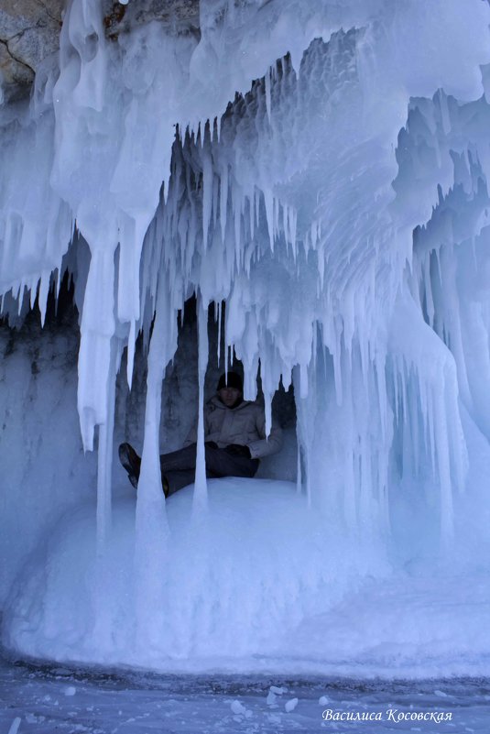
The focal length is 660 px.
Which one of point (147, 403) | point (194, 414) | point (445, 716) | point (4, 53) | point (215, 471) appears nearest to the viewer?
point (445, 716)

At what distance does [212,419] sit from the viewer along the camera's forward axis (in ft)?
18.3

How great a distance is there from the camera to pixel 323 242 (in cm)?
390

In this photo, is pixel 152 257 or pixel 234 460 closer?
pixel 152 257

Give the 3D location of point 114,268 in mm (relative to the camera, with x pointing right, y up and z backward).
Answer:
(-658, 497, -3297)

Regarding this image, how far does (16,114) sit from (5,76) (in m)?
0.22

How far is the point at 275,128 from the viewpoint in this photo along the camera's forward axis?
3.43m

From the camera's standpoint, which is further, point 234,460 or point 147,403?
point 234,460

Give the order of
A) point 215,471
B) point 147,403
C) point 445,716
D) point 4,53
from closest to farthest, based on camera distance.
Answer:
point 445,716 < point 4,53 < point 147,403 < point 215,471

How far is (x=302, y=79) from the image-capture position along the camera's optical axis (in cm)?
322

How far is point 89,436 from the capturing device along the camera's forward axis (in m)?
3.28

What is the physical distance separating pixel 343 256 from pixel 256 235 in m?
0.56

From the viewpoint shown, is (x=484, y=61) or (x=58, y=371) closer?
(x=484, y=61)

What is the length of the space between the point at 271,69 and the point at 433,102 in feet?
3.09

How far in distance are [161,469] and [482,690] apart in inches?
111

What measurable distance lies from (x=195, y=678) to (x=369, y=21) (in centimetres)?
317

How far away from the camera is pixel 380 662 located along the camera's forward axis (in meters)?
3.32

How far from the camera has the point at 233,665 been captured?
3.38 meters

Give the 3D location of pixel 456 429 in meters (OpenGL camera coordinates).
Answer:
(1.42, -0.42, -4.42)

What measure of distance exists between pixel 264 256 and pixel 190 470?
182 centimetres

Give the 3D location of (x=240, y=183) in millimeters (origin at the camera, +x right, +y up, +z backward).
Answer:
(-26, 1031, -3693)

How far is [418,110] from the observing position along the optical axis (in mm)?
3605

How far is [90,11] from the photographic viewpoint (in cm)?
288
